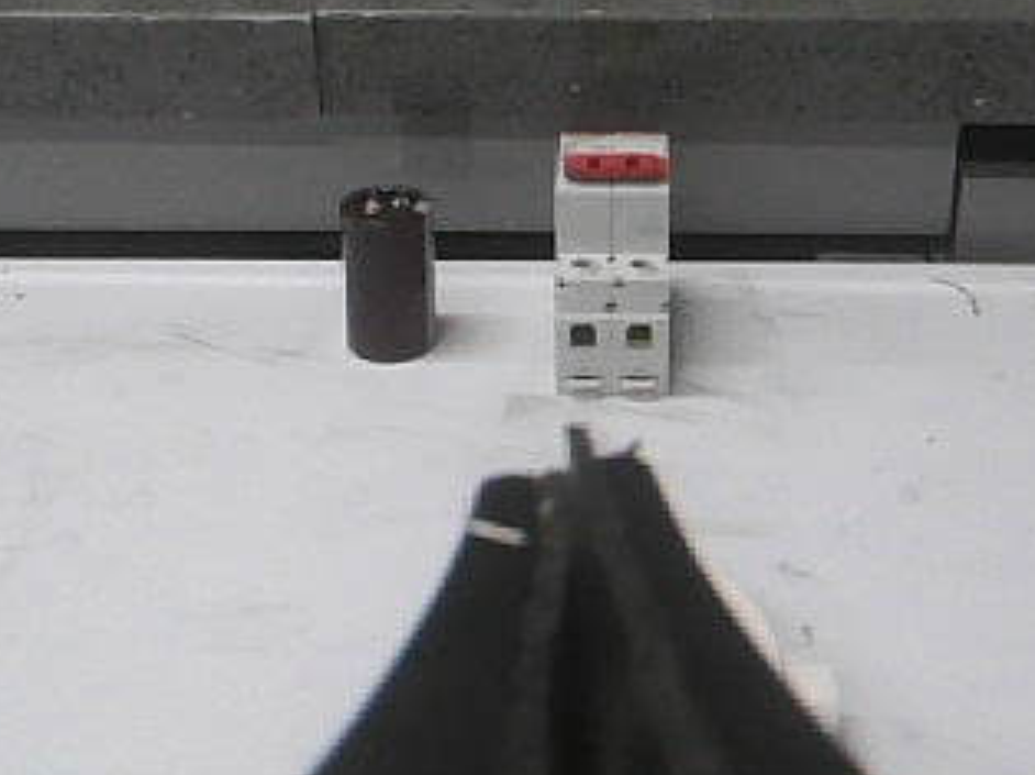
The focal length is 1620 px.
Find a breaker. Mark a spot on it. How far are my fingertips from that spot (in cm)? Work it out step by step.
Where the fingertips would meet: at (585, 592), depth: about 11.7 cm
Breaker: at (618, 265), depth: about 49.7 cm
Forward = object depth - fingertip depth = 49.7 - 11.7 = 38.0 cm
Right of the fingertips: about 2.0 cm
Down from the fingertips: about 0.5 cm
Straight-line distance = sqrt(forward^2 + right^2 + down^2) = sqrt(38.0^2 + 2.0^2 + 0.5^2) = 38.1 cm
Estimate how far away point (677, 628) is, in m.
0.09
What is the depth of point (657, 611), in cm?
9.0
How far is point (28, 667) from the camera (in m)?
0.40
